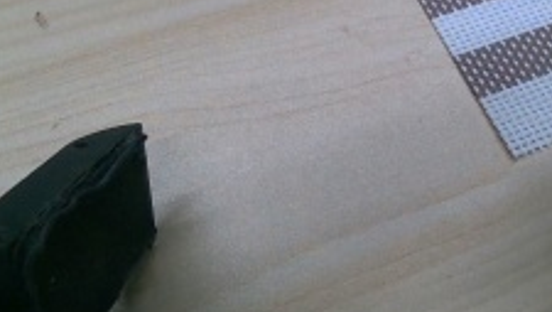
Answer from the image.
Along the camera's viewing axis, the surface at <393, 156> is 10.6 centimeters out.
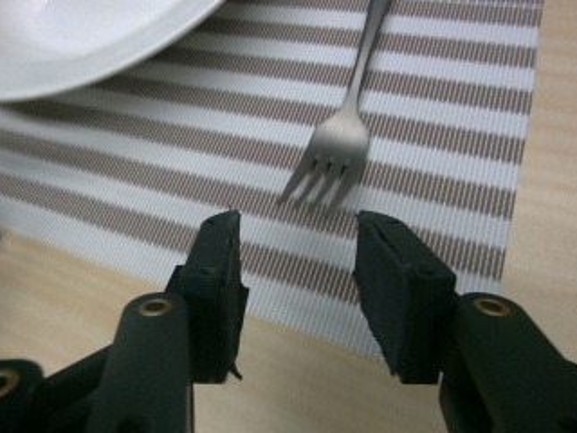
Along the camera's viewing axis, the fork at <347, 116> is 16.4 centimeters out.
